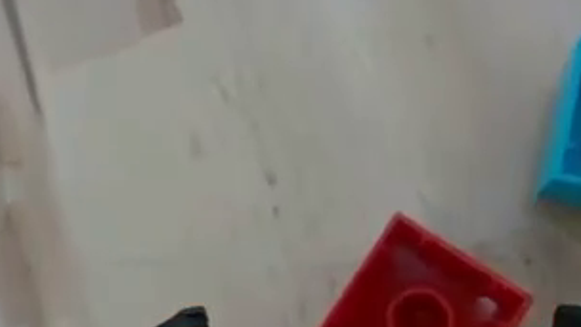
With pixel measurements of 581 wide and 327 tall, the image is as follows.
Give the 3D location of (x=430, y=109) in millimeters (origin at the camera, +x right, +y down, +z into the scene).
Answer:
(34, -13, 151)

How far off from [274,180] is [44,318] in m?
0.067

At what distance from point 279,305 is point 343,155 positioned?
0.129 feet

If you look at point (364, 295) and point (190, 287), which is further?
point (190, 287)

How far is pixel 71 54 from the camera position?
174 millimetres

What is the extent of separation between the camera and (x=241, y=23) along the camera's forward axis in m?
0.167

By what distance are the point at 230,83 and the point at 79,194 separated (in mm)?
48

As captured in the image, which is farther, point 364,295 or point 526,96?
point 526,96

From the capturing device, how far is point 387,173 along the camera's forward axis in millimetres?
149

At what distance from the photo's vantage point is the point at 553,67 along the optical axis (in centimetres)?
14.8

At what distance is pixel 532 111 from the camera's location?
0.147 metres

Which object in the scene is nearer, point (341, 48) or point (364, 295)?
point (364, 295)

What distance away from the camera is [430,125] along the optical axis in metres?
0.150

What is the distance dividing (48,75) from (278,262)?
82 millimetres

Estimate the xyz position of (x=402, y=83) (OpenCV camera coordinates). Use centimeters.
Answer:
(2.8, -2.0, 15.4)

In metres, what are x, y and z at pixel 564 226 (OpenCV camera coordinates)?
(0.064, 0.014, 0.139)

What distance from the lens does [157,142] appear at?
6.40 inches

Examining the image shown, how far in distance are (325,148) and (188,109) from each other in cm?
3.8

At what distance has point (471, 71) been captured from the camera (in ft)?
0.499

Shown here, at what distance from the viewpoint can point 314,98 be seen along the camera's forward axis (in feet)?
0.518

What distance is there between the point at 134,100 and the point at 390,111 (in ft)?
0.219
